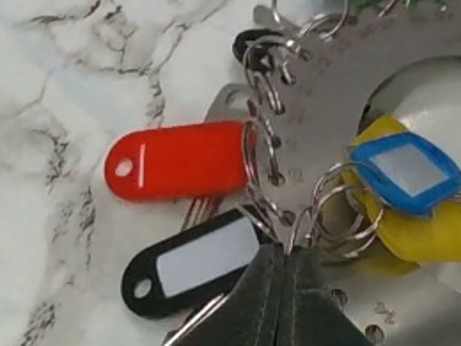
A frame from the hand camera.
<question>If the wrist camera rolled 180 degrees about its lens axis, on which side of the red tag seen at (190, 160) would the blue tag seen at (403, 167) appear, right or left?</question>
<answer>Left</answer>
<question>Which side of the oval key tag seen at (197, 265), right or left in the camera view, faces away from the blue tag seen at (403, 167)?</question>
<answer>Left</answer>
